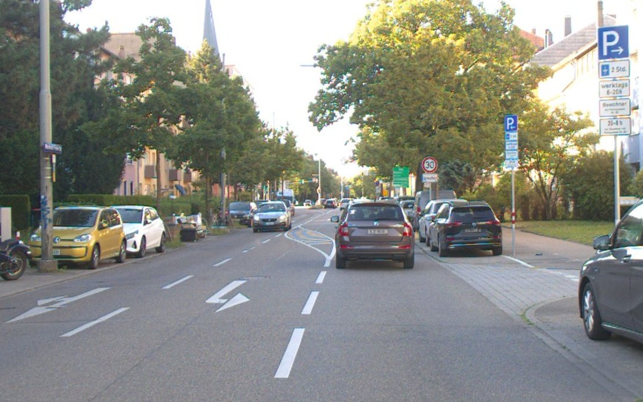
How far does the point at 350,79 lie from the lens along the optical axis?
1897 inches

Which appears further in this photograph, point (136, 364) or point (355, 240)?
point (355, 240)

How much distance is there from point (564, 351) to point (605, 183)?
39.3m

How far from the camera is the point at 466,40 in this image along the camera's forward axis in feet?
142

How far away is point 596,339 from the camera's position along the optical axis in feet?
34.0

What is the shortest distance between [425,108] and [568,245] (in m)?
9.97

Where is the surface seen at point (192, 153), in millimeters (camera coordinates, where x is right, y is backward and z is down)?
(-6177, -46056, -2190)

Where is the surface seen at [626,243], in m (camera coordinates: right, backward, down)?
(3.16, -9.70, 0.42)

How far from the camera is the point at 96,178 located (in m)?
47.9

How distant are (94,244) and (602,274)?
1586cm

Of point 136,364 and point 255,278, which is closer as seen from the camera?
point 136,364

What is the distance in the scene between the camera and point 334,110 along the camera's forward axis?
4549cm

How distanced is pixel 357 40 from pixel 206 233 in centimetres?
1104

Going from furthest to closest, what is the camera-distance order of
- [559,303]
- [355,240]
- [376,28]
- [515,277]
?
[376,28]
[355,240]
[515,277]
[559,303]

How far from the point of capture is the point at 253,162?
66.7 m

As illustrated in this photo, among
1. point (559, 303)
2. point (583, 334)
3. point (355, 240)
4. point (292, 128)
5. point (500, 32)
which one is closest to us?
point (583, 334)

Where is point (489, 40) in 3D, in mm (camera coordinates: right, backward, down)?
(8038, -44816, -7282)

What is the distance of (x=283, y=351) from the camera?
9649mm

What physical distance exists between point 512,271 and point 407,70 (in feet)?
58.0

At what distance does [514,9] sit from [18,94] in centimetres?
2890

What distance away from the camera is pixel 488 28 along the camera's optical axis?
44.9 m

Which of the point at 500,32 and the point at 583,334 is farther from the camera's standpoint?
the point at 500,32

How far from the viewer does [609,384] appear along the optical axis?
7.99 m
